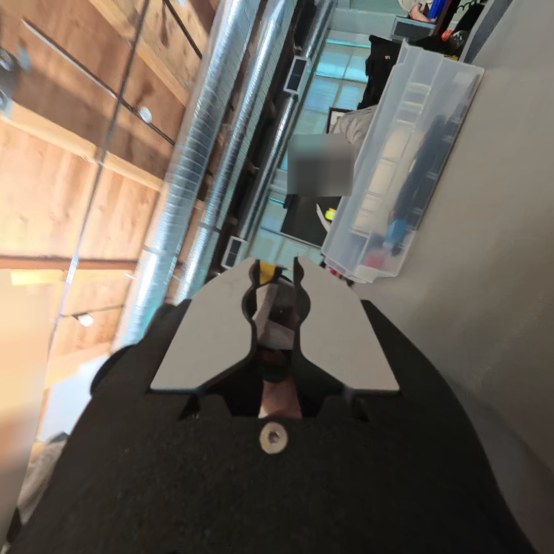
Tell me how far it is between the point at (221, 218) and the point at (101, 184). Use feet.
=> 5.2 feet.
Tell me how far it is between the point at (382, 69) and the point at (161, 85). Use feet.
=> 9.4 feet.
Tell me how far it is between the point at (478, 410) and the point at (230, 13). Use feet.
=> 13.4 feet.
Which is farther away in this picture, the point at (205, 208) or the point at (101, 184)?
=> The point at (205, 208).
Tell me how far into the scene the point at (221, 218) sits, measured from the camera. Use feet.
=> 12.4 feet.
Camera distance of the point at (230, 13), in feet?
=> 8.8 feet.
